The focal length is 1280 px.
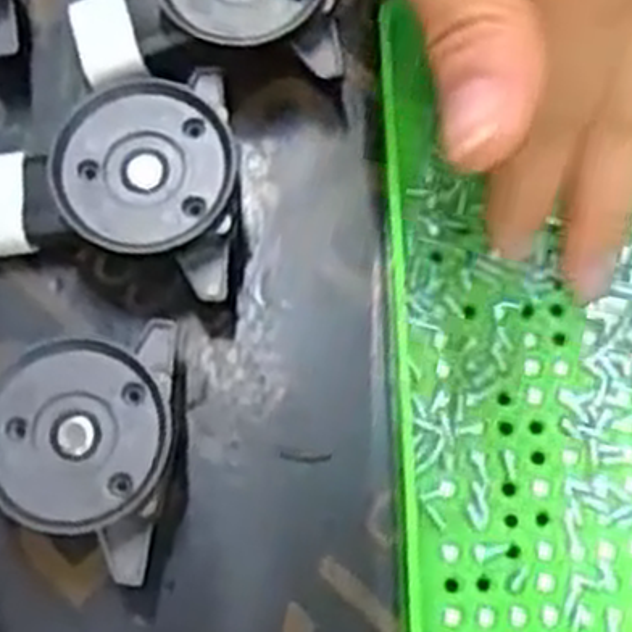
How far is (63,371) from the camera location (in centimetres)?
28.4

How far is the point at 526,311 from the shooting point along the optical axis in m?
0.302

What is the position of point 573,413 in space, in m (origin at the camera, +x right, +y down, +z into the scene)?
(0.059, 0.022, 0.296)

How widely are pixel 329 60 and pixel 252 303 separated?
0.063 meters

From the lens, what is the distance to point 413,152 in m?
0.306

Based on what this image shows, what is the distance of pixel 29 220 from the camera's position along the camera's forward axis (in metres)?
0.309

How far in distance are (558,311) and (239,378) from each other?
0.256 ft

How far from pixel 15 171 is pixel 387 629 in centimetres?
14.2

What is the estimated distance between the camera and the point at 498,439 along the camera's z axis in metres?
0.296

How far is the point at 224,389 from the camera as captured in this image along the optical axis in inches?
12.21

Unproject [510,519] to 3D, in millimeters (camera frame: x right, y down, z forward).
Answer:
(44, 46, 291)

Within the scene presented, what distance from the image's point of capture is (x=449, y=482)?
293 millimetres

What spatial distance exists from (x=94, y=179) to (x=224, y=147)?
31 millimetres

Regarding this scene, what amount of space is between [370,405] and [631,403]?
61 millimetres

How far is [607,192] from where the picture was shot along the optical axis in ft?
0.898

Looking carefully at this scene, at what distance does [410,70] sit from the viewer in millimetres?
299

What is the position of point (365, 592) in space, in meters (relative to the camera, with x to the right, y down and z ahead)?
(0.011, 0.064, 0.297)
